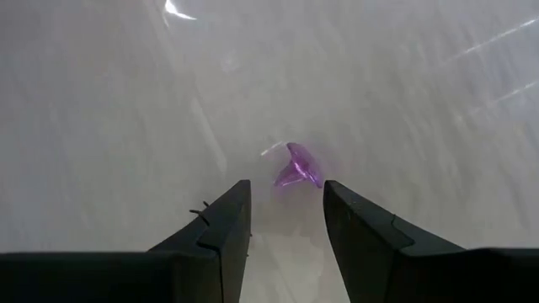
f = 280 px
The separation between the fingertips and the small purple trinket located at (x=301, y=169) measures 0.024 m.
